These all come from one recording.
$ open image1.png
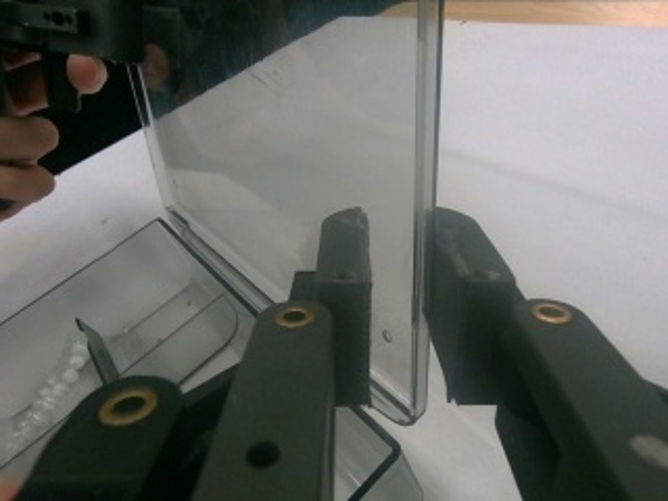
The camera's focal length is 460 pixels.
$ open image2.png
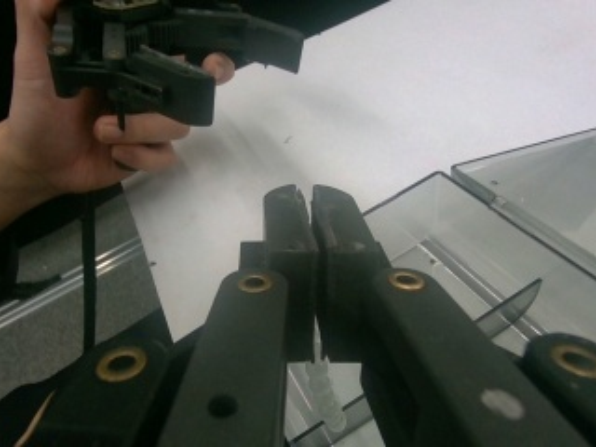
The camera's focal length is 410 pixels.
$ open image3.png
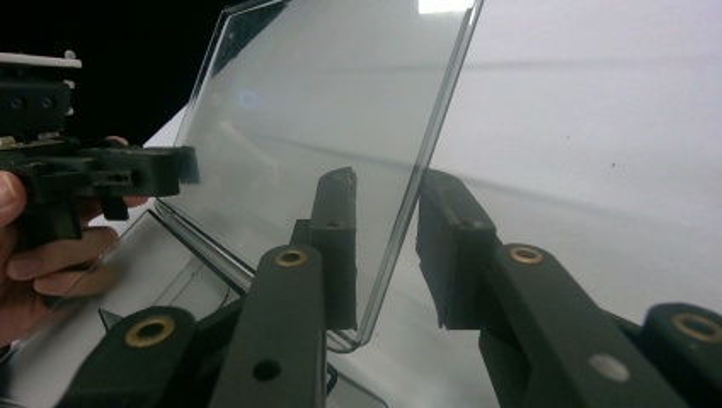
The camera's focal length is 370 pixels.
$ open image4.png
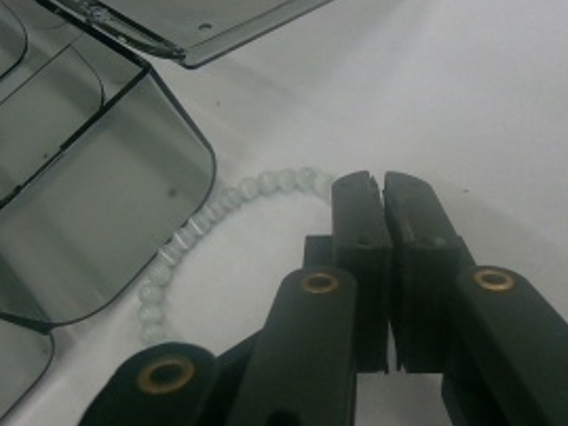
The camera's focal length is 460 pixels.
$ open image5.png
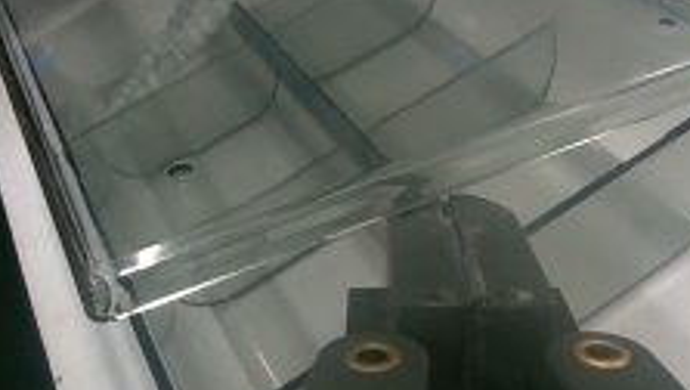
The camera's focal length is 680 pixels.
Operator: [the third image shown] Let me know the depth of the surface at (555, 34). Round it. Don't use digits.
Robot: Eight inches
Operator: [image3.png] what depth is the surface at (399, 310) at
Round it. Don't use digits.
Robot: Six inches
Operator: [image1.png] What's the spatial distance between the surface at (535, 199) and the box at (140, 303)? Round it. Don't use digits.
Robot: Eight inches
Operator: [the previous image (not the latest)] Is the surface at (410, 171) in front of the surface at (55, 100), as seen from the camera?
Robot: Yes
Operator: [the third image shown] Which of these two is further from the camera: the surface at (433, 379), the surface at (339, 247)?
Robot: The surface at (433, 379)
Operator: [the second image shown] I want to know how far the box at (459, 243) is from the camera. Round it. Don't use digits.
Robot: Nine inches
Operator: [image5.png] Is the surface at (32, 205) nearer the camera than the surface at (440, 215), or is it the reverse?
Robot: The surface at (440, 215)
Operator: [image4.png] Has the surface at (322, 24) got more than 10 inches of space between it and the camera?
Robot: No
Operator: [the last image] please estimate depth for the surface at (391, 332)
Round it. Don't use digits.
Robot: Three inches
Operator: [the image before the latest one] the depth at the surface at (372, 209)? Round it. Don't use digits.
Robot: Three inches
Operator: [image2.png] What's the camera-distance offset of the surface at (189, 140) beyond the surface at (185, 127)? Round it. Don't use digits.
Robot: Three inches
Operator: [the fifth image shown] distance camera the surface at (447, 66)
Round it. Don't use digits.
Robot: Eight inches
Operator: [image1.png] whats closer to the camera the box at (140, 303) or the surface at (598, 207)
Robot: The surface at (598, 207)
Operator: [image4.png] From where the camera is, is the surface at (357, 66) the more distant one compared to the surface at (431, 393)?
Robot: Yes
